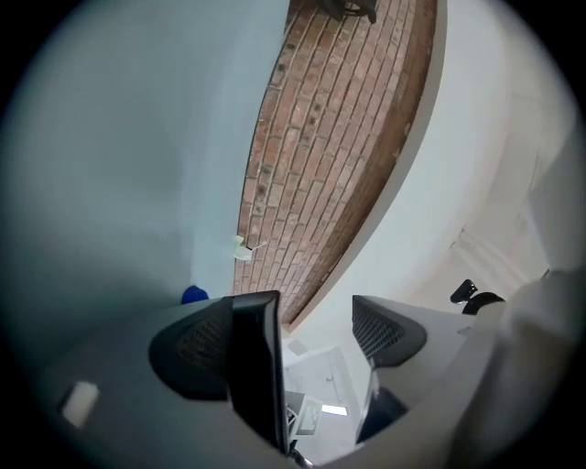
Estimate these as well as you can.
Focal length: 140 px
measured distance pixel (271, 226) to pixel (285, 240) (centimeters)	12.5
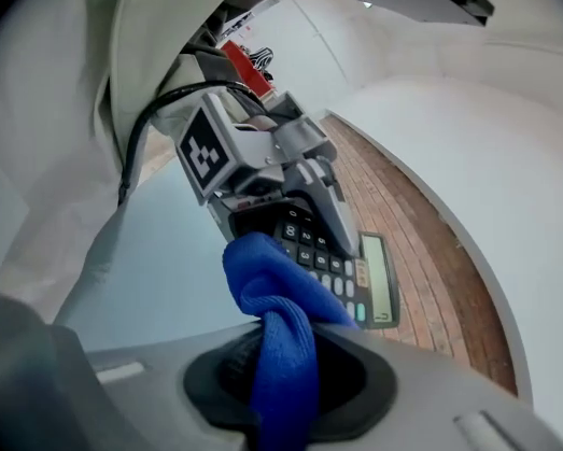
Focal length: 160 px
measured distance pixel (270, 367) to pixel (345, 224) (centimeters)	12.9
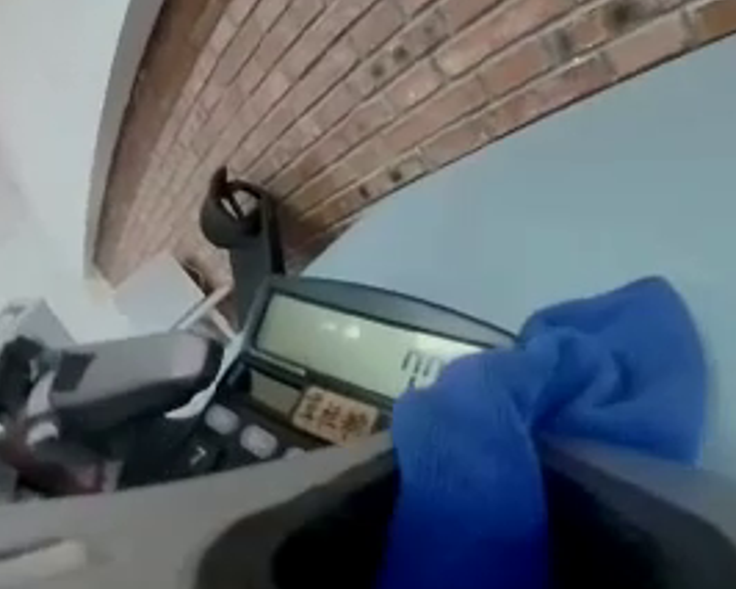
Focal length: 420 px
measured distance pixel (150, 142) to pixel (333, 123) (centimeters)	93.2
